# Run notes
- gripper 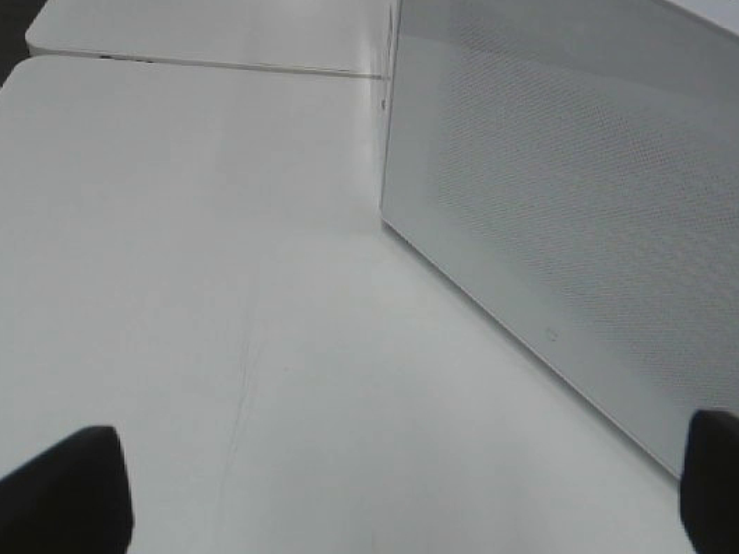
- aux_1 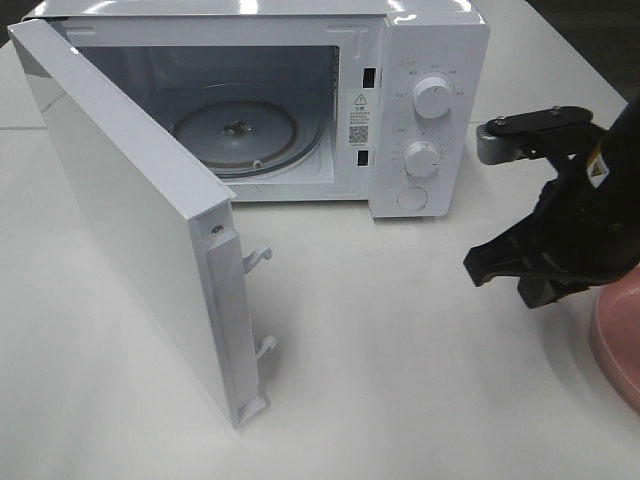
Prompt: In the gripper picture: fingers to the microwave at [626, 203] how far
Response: 0.267 meters

